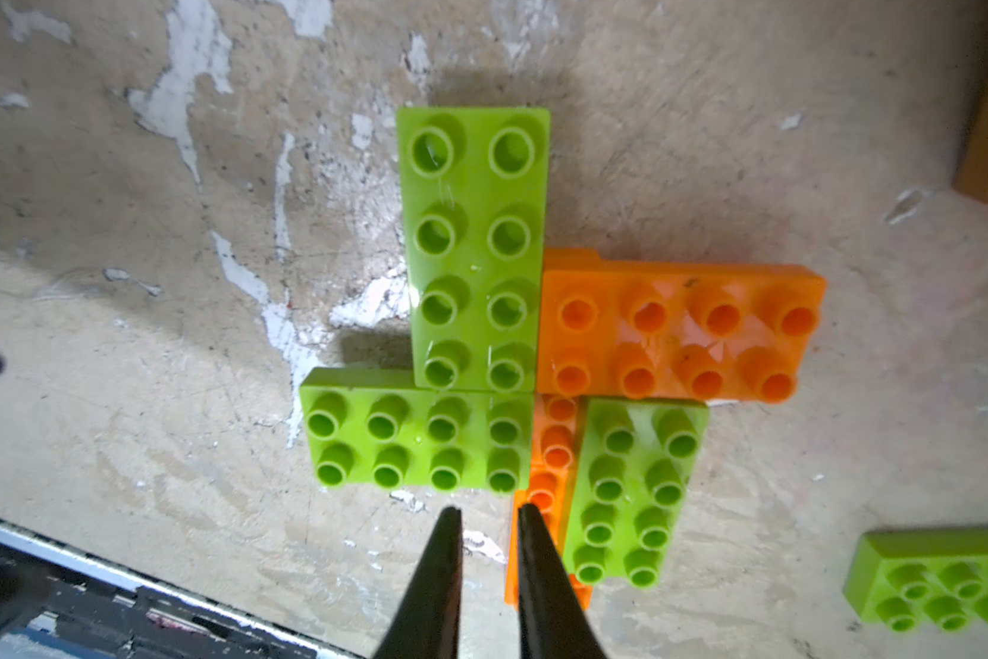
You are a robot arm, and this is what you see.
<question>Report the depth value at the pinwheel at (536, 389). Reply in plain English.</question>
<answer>The pinwheel at (536, 389) lies at roughly 10.2cm from the camera.</answer>
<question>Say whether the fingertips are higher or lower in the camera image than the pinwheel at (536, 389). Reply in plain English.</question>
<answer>The fingertips are lower in the camera image.</answer>
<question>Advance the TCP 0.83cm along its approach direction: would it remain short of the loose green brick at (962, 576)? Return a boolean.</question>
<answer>True</answer>
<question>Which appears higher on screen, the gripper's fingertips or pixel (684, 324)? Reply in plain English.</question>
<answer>Pixel (684, 324) is higher in the 2D image.</answer>
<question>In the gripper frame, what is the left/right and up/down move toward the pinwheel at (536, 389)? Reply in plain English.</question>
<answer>To line the gripper up with the pinwheel at (536, 389) in its own frame, it should move 1.2cm right and 2.4cm up.</answer>
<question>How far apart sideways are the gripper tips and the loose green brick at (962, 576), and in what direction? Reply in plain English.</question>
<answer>Lining my fingers up with the loose green brick at (962, 576) takes a sideways move of 15.8cm right.</answer>
